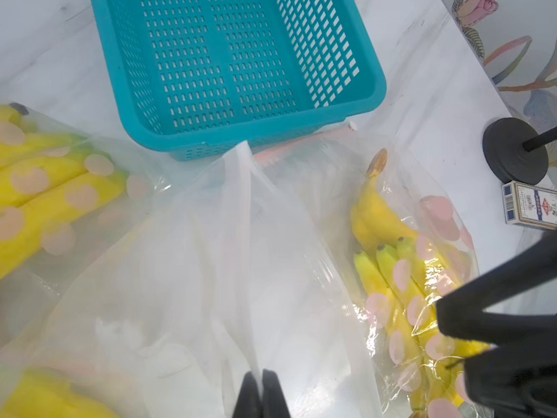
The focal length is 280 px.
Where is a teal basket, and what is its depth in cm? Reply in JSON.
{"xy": [249, 61], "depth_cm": 38.7}
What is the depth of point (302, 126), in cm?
26.6
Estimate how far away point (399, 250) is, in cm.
28.0
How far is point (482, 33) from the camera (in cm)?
54.6
